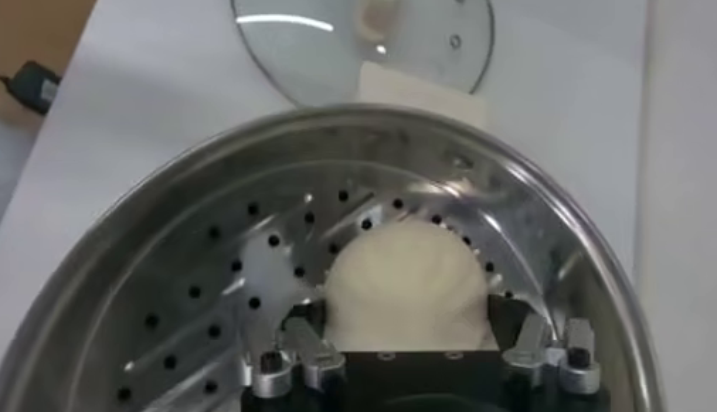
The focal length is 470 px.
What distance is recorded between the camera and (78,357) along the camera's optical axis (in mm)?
228

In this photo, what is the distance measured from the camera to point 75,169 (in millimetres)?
395

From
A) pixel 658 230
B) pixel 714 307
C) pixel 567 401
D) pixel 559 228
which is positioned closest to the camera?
pixel 567 401

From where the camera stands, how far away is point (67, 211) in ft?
1.271

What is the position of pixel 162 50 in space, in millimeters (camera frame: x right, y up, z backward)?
(-178, 142, -433)

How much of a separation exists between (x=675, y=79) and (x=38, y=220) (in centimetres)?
66.6

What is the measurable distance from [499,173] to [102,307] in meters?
0.210

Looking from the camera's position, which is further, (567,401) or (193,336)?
(193,336)

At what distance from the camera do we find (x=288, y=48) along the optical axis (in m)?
0.458

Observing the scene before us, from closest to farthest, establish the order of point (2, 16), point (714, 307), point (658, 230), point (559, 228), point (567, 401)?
point (567, 401) < point (559, 228) < point (714, 307) < point (658, 230) < point (2, 16)

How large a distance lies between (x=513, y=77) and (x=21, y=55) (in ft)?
3.501

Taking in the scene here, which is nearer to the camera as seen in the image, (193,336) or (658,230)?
(193,336)

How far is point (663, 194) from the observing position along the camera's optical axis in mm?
504

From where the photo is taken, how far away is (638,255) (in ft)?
1.666

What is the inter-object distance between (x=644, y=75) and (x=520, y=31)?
7.05 inches

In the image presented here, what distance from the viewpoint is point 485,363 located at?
6.18 inches

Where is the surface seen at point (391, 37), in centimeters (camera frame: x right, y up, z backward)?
(3.6, 17.6, -48.5)

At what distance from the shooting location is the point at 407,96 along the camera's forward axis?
0.252 meters

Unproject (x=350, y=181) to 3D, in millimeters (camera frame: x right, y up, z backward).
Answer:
(-4, 15, -285)

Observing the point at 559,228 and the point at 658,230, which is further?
the point at 658,230

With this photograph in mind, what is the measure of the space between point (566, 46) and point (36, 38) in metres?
1.104

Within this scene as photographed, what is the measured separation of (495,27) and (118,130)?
0.402 metres

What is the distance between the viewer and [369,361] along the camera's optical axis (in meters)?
0.161
